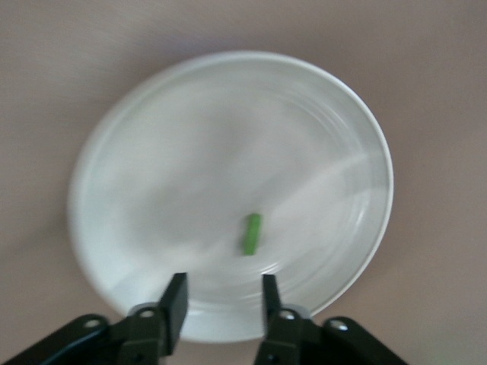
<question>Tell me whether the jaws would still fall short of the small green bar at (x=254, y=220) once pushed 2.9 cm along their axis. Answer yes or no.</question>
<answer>yes</answer>
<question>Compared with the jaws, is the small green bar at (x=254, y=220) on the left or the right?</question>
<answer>right</answer>
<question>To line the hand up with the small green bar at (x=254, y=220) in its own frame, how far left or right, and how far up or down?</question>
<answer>1.8 cm right / 2.9 cm up</answer>
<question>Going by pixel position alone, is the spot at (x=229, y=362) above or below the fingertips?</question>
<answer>below</answer>
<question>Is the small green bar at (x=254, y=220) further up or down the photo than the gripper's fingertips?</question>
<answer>up</answer>
